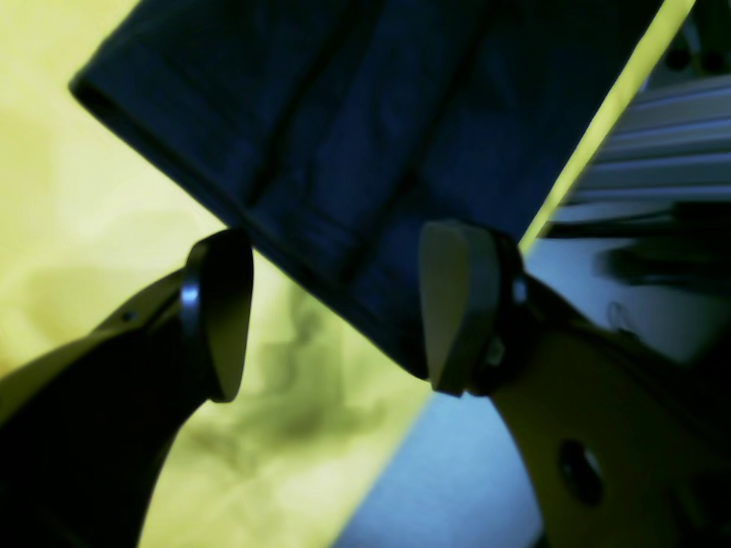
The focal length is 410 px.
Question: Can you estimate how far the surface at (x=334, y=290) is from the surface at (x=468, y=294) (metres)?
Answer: approximately 0.109 metres

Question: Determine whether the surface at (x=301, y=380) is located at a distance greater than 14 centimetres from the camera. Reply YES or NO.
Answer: YES

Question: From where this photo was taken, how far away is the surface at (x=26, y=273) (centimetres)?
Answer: approximately 13.5 centimetres

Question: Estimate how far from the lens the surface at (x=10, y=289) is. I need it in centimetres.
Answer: approximately 13.4 centimetres

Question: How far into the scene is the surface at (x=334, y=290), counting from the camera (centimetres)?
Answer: approximately 18.7 centimetres

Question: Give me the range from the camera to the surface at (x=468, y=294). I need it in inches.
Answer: approximately 3.3 inches

